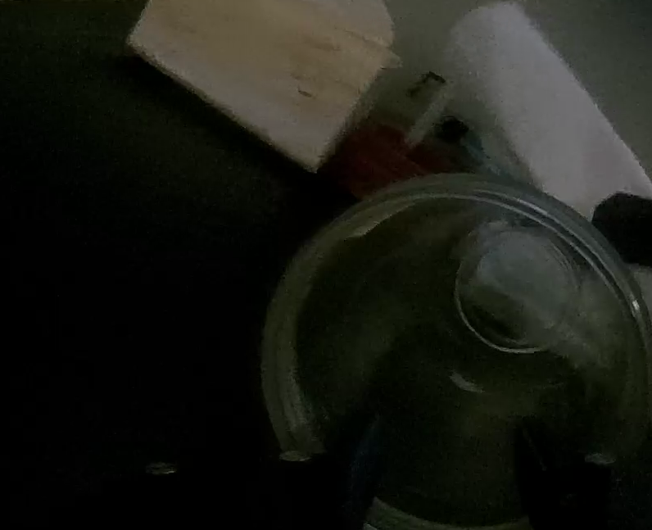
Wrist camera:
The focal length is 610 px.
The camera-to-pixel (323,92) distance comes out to 32 centimeters.
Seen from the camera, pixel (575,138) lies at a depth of 17 centimeters.
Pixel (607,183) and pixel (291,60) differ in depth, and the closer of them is pixel (607,183).
